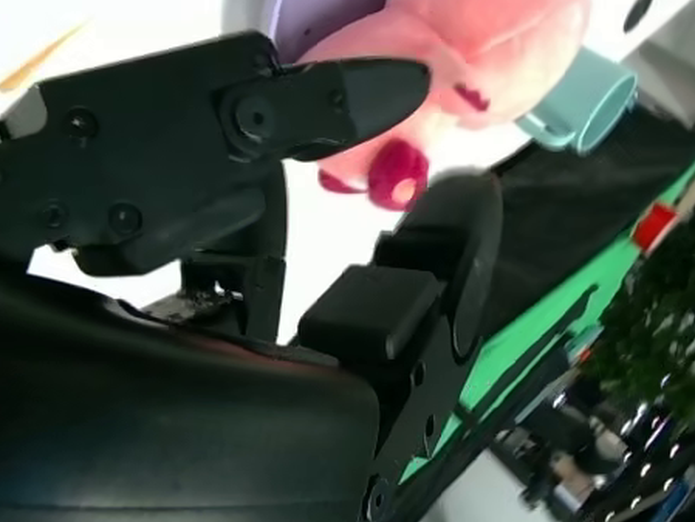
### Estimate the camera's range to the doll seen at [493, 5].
The camera is 11.4in from the doll seen at [493, 5].

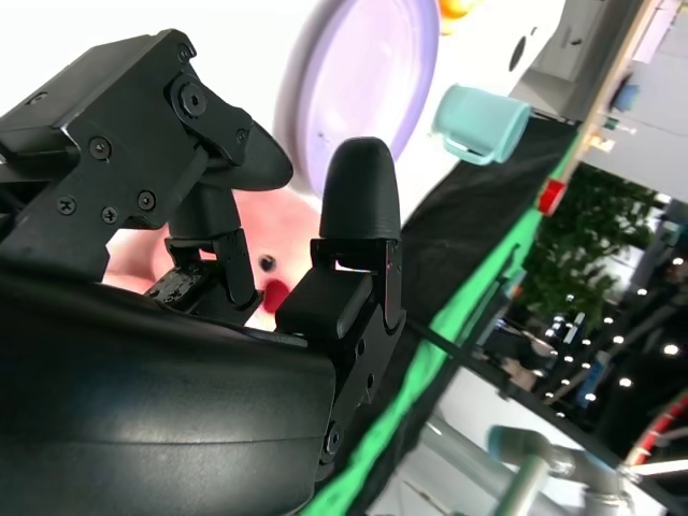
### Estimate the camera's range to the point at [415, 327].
The camera is 35.6in from the point at [415, 327].

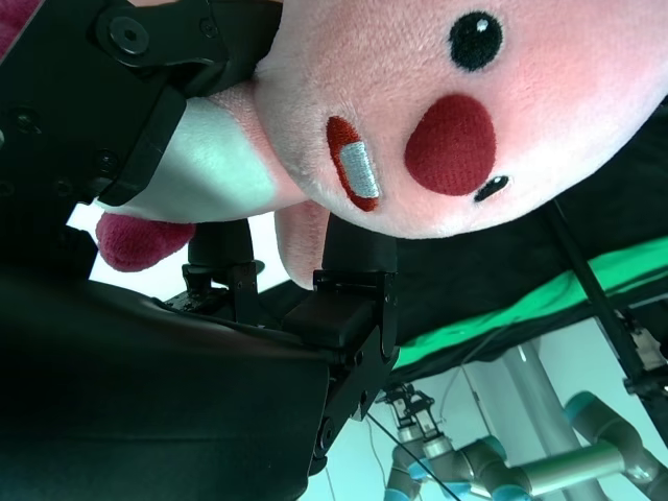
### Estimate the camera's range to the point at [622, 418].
The camera is 42.9in from the point at [622, 418].

